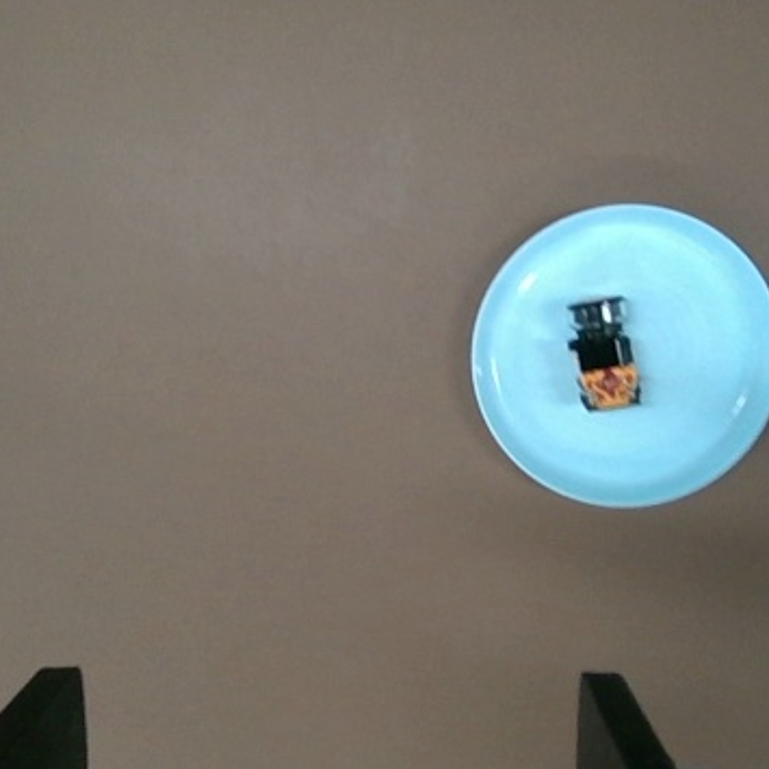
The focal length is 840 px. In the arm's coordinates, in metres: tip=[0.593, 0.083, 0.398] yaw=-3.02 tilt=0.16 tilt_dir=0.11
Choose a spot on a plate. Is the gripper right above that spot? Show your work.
Plate: at (705, 306)
Spot straight below the gripper: (465, 442)
Gap right in the image ≈ 0.149 m
Gap up in the image ≈ 0.086 m
Image right, in the arm's axes = (cos(yaw), sin(yaw)) = (cos(-3.02), sin(-3.02)) = (-0.993, -0.121)
Image up, in the arm's axes = (-sin(yaw), cos(yaw)) = (0.121, -0.993)
Move = gap right · image right + gap up · image up = 0.149 · (-0.993, -0.121) + 0.086 · (0.121, -0.993) = (-0.138, -0.103) m
Target = tip + move = (0.593, 0.083) + (-0.138, -0.103) = (0.455, -0.020) m
Length of the move = √((-0.138)² + (-0.103)²) = 0.172 m
Lined up (within 0.02 m)? 0.172 ≥ 0.02, so no
